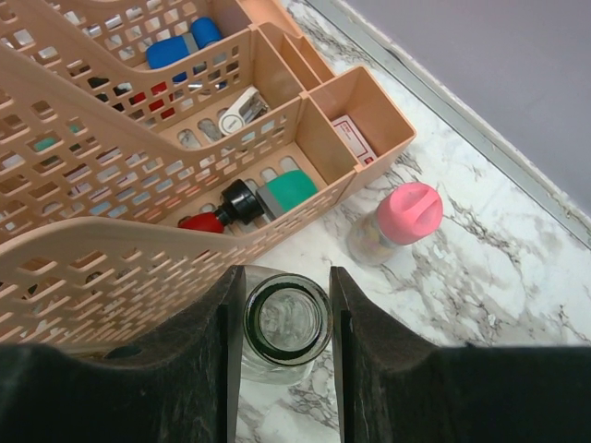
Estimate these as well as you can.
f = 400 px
**Relative to my gripper, is the organiser @ [51, 185] on the left or the right?**
left

**How deep is the organiser @ [51, 185] relative to the fingertips, in the gripper's pointing direction?**
around 95 millimetres

